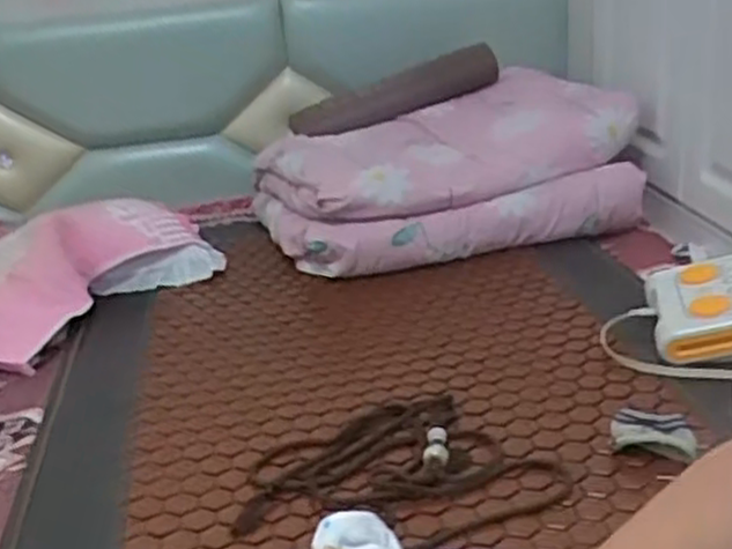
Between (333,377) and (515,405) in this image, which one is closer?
(515,405)

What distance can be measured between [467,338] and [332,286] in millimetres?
289

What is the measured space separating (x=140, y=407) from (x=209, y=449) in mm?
142

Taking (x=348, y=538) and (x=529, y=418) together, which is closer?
(x=348, y=538)

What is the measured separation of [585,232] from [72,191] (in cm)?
103.7

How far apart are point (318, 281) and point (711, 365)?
600 millimetres

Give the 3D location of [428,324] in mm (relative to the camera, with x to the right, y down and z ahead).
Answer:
(83, 66, 1159)

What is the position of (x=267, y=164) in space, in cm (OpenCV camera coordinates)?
(-17.1, -19.1, 155.1)

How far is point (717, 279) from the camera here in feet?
3.38

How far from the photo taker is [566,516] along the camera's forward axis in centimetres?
77.0

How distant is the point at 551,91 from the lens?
155.8 cm

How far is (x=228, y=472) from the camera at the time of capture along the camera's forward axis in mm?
881

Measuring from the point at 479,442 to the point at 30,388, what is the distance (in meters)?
0.59

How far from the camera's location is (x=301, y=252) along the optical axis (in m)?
1.32

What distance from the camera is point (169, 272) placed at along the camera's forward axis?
4.398 feet

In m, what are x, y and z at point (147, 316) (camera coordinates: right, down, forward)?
(-0.317, 0.061, 1.283)

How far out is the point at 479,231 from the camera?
4.371ft

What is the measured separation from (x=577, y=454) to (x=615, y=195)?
25.56 inches

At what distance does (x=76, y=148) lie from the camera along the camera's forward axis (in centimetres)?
173.5

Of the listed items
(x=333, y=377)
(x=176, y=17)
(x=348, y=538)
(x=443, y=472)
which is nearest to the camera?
(x=348, y=538)

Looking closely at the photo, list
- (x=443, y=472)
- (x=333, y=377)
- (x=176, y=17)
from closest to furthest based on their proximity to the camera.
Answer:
(x=443, y=472) → (x=333, y=377) → (x=176, y=17)

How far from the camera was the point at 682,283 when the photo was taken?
3.439ft

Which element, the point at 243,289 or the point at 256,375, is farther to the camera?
the point at 243,289
